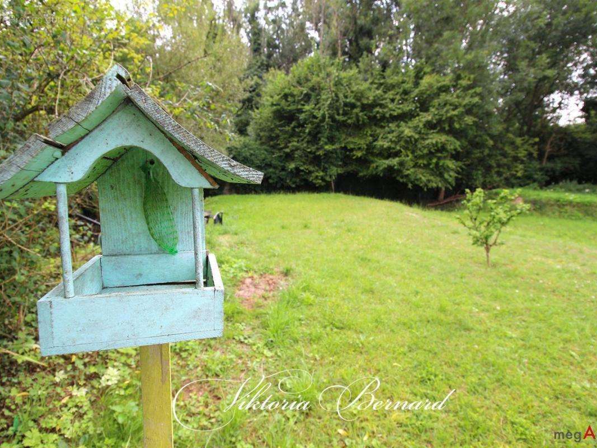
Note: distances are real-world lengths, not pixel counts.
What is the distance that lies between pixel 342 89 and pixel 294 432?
14834 millimetres

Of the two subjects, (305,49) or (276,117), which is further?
(305,49)

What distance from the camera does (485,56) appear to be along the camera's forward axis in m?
13.8

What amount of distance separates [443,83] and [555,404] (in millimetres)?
14033

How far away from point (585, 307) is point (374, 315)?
9.54 ft

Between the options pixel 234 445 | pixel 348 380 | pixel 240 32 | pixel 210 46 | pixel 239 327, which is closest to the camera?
pixel 234 445

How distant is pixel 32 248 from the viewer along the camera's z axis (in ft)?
7.92

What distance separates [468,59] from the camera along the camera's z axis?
44.9 feet

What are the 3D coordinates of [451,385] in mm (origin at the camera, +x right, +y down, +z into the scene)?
(1272, 1337, 2625)

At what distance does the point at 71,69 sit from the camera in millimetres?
2350

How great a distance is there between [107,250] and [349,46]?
1954 centimetres

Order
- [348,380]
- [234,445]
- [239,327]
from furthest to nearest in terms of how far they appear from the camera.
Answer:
[239,327] → [348,380] → [234,445]

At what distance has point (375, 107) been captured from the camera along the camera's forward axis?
49.2ft

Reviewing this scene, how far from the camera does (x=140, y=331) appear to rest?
106cm

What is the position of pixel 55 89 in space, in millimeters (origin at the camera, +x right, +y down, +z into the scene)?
(-1835, -1016, 2447)

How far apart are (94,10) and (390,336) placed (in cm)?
391

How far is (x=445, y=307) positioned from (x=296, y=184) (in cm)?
1266

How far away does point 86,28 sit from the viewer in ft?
8.84

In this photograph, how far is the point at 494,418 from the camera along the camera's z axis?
91.2 inches

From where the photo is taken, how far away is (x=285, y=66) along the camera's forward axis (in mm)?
20113

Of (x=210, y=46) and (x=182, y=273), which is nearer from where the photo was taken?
(x=182, y=273)

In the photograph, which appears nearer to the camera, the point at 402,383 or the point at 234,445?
the point at 234,445

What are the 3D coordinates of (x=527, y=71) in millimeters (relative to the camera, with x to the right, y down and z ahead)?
(10478, -6951, 14427)
